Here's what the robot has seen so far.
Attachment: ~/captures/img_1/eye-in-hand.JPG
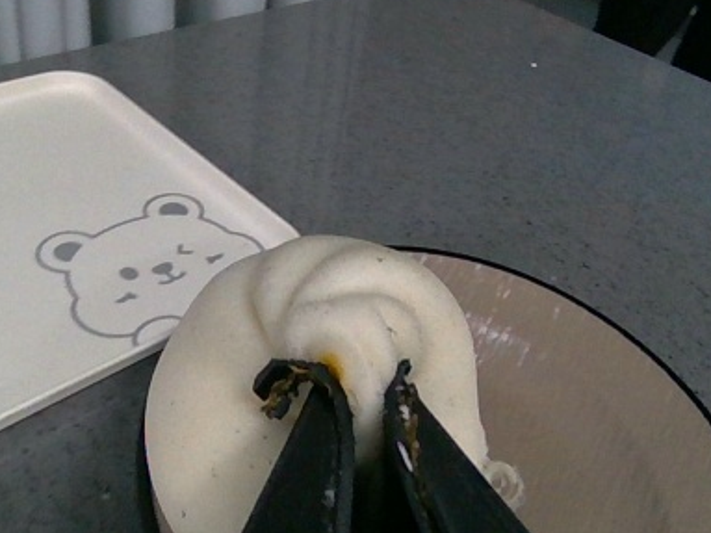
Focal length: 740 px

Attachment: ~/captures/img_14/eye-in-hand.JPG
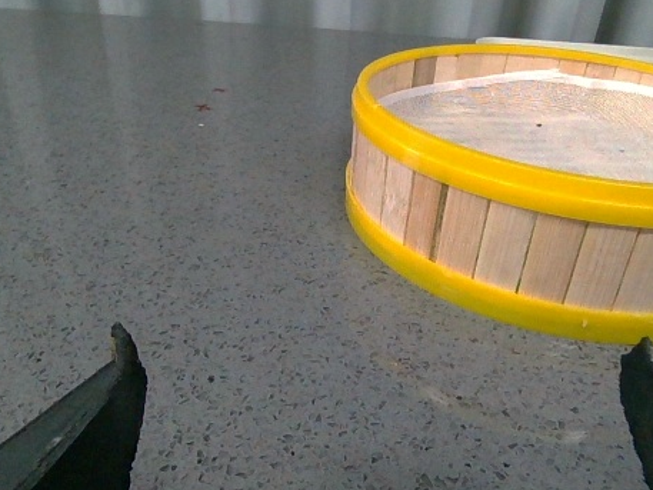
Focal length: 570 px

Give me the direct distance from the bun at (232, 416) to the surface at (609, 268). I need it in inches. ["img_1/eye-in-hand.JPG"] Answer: 15.7
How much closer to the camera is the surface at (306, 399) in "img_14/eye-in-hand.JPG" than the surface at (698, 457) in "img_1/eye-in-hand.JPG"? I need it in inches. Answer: 3.9
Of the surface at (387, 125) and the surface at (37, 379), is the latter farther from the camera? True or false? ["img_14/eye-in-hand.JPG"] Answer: False.
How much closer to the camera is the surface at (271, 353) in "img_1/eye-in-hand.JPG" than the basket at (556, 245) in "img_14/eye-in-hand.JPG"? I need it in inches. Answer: 4.1
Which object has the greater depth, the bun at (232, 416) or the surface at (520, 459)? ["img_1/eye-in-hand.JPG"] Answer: surface at (520, 459)
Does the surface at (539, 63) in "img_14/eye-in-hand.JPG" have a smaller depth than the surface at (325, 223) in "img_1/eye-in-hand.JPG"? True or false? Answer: True.
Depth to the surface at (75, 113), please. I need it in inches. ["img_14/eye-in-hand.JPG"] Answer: 16.8
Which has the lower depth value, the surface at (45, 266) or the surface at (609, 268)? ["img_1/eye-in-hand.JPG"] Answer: surface at (45, 266)
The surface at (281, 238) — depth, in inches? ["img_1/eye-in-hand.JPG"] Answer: 16.6
